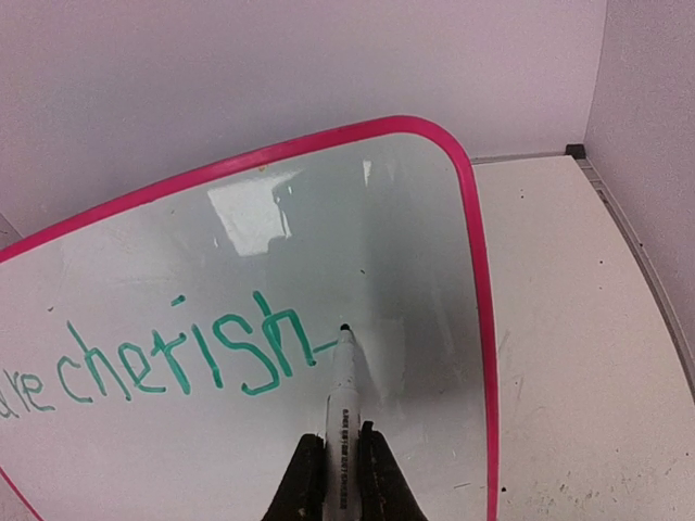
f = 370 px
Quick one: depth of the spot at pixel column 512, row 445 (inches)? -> 10.1 inches
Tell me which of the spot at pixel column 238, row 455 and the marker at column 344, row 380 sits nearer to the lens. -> The marker at column 344, row 380
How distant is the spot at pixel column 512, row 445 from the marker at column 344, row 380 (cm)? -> 23.1 centimetres
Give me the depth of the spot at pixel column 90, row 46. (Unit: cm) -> 37.5 centimetres
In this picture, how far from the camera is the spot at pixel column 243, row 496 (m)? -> 0.164 metres
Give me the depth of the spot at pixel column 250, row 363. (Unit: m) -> 0.141 metres
